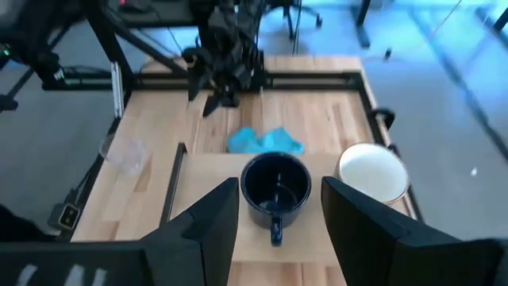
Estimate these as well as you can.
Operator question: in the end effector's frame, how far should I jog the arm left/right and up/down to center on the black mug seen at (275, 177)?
1.9 centimetres to the right / 15.0 centimetres down
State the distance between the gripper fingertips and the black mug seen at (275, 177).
32.7 centimetres
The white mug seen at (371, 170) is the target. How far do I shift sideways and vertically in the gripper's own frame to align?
14.4 centimetres to the right / 10.2 centimetres down
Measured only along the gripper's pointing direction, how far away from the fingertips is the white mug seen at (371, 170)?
22.0 centimetres
